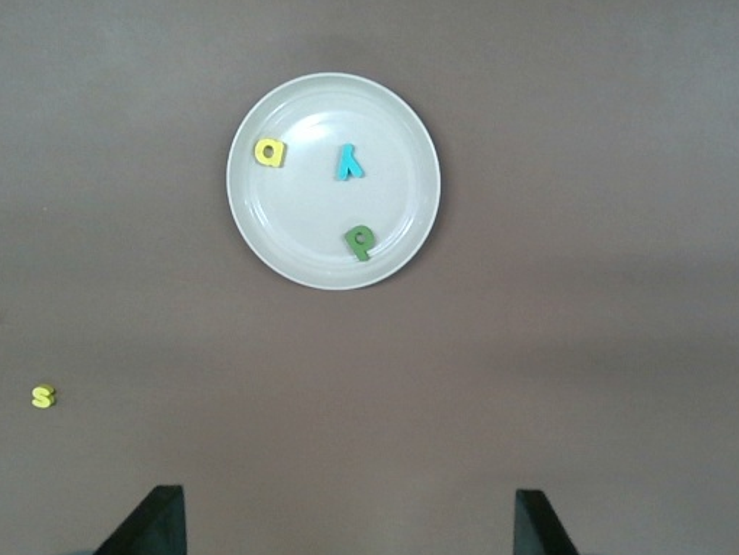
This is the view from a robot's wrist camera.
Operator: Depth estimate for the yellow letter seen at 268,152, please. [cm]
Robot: About 54.0 cm.
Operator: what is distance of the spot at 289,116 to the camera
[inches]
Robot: About 20.9 in.
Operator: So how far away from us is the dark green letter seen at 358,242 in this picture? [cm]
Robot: About 55.3 cm.
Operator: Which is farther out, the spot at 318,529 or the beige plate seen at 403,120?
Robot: The spot at 318,529.
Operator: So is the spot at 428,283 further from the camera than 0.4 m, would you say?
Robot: Yes.
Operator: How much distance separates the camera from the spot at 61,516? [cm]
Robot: About 67.0 cm.
